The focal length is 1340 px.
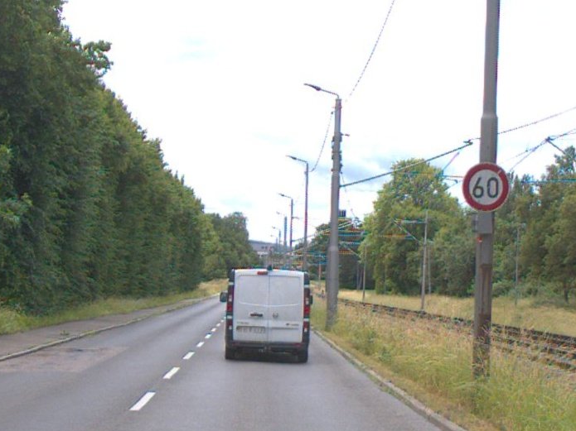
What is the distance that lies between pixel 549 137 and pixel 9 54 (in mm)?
20723

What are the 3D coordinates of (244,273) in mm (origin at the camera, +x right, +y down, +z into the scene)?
(-928, 1178, 28433)

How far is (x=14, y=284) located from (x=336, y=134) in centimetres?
1410

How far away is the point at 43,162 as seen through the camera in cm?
4710

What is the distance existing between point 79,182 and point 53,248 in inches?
169

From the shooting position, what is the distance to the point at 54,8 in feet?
157

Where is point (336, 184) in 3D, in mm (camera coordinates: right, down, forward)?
(1883, -1164, 51998)

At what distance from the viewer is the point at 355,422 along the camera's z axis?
15989mm

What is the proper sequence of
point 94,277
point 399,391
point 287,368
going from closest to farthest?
point 399,391
point 287,368
point 94,277

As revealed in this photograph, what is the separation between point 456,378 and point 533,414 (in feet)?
15.9

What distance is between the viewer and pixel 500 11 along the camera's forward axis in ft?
55.5

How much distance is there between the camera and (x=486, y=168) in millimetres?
16842

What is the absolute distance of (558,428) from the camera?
12.8 m

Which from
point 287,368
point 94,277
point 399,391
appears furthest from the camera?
point 94,277

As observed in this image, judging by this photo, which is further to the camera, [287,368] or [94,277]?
[94,277]

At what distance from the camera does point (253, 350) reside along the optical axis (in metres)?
28.2

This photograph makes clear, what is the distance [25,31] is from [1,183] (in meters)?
4.80

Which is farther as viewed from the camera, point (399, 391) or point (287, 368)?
point (287, 368)

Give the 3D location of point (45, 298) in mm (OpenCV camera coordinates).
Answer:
(-8836, 2885, 48702)

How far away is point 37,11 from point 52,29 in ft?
7.18

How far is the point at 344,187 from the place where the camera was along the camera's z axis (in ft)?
171

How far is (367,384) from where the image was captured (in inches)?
906
